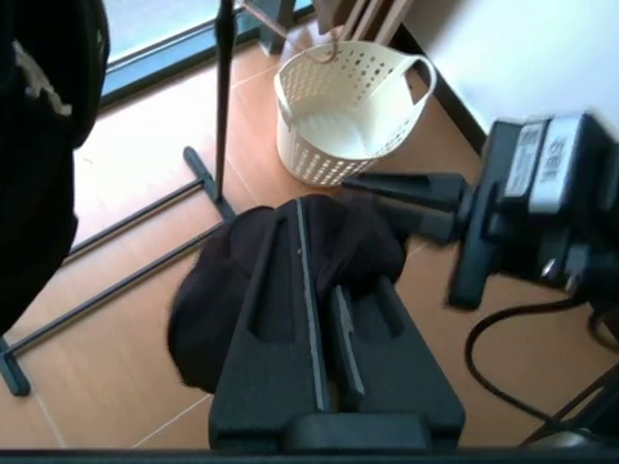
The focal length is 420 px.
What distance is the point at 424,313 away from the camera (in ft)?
4.591

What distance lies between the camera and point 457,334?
1408mm

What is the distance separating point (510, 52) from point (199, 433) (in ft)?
4.791

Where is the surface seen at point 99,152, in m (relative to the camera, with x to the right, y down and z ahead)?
(-0.668, -0.253, 1.287)

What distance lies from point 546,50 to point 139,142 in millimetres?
1250

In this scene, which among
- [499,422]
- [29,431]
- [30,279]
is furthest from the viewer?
[499,422]

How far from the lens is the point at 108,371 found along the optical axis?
1148 millimetres

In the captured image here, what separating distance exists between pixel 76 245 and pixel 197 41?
79.0 cm

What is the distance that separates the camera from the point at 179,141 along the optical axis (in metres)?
1.368

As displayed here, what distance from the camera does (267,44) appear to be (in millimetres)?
1506

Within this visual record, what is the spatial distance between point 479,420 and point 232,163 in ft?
3.759

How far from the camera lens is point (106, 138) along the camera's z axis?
130.3cm

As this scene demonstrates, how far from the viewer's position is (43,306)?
1.135 meters

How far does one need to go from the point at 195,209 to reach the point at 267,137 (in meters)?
0.363

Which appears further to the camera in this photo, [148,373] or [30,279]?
[148,373]

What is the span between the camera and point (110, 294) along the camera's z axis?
119.5cm

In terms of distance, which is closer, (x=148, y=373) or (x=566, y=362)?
(x=148, y=373)

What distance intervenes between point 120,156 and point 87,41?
826mm

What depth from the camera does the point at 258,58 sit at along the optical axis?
1529 millimetres

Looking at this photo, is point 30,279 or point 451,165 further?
point 451,165

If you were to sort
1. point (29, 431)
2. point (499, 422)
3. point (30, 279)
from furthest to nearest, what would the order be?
point (499, 422)
point (29, 431)
point (30, 279)

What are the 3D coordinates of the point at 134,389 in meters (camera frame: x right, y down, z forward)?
(-0.497, 0.448, 1.153)

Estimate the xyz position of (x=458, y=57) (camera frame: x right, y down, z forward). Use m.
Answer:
(0.509, -0.603, 1.481)
